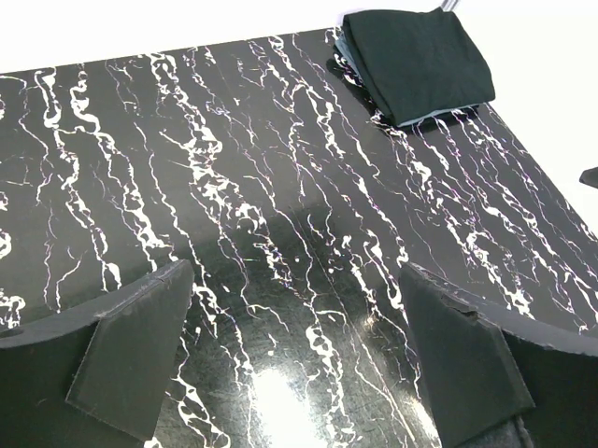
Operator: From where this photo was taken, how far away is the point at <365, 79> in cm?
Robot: 64.9
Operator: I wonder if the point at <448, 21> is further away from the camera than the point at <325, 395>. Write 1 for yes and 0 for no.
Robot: 1
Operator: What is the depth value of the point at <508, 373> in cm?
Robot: 7.3
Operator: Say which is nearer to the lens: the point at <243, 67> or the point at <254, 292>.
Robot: point at <254, 292>
